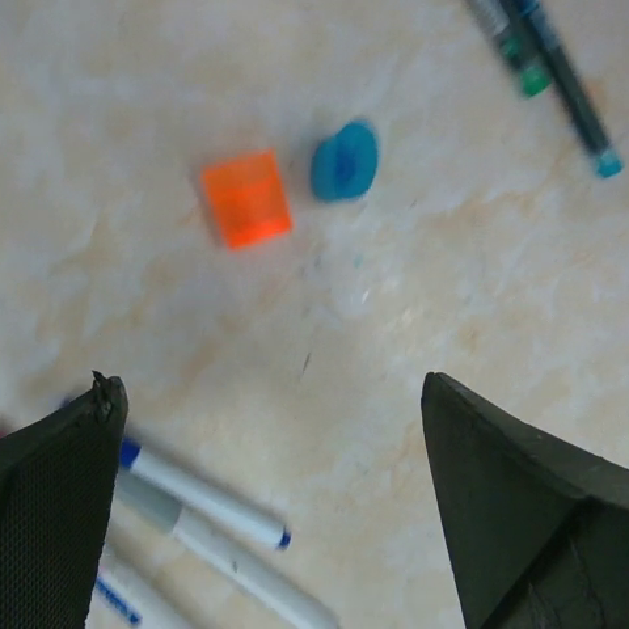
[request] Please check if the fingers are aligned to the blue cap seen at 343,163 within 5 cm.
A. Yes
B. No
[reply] A
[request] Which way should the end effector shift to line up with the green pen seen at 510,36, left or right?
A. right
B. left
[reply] A
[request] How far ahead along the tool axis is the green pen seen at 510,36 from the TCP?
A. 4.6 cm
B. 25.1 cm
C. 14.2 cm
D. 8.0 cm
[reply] C
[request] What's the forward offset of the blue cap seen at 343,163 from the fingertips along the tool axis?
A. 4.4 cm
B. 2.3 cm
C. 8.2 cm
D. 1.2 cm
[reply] C
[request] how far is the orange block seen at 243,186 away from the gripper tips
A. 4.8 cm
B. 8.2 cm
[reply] B
